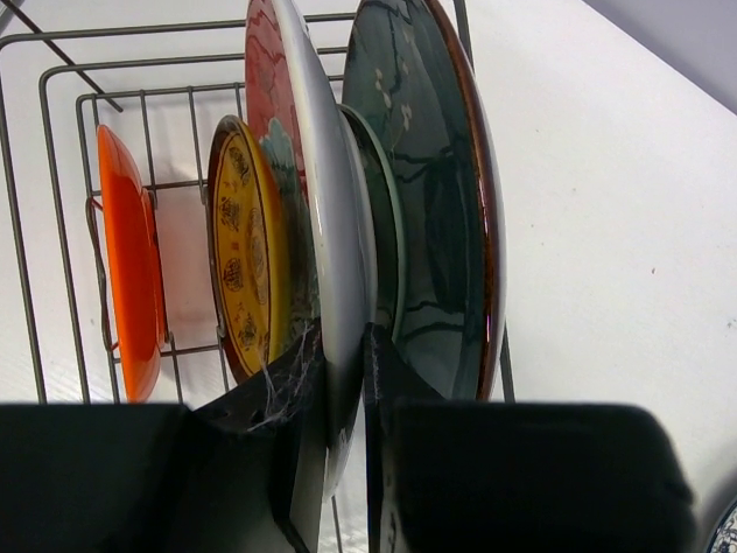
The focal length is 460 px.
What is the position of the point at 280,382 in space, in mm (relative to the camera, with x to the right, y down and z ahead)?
(-18, 21, 92)

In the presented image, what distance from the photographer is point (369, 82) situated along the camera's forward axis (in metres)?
0.20

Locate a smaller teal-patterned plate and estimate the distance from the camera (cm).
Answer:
[387,230], 18.3 cm

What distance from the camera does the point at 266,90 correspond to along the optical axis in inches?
8.09

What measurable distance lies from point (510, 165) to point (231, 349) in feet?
0.80

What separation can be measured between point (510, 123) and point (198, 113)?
0.23 metres

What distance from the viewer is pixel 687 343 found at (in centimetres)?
36.8

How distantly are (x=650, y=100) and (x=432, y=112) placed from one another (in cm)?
31.0

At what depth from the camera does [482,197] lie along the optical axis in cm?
12.8

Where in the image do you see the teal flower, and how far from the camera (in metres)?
(280,148), 0.198 metres

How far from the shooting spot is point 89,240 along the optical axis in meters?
0.31

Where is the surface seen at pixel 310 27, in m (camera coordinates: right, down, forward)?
(-0.042, -0.181, 0.331)

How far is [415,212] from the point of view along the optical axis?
0.551 feet

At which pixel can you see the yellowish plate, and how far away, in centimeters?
(245,264), 28.3 centimeters

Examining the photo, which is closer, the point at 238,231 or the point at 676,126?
the point at 238,231

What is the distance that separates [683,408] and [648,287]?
0.10 m

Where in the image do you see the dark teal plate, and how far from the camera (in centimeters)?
(429,172), 15.6 centimeters

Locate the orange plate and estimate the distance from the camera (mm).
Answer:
[126, 264], 181 mm

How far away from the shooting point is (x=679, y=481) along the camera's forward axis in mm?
31

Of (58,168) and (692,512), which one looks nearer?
(692,512)

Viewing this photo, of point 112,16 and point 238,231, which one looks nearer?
point 238,231

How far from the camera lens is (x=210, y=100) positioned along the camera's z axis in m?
0.32
